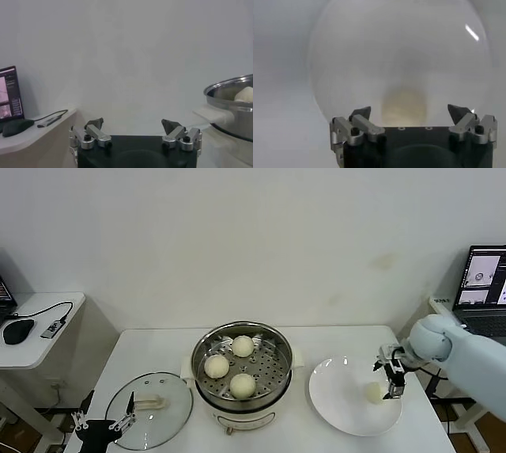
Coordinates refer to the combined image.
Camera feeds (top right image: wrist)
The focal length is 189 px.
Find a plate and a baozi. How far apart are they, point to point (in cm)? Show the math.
Plate: at (400, 32), depth ≈ 33.0 cm
Baozi: at (402, 107), depth ≈ 33.8 cm
Gap across the image ≈ 13.4 cm
Depth gap = 33.8 − 33.0 = 0.8 cm
Straight-line distance = √(gap across the image² + depth gap²) = √(13.4² + 0.8²) = 13.4 cm
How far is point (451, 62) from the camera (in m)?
0.354
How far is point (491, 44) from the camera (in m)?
0.378
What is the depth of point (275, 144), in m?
0.299
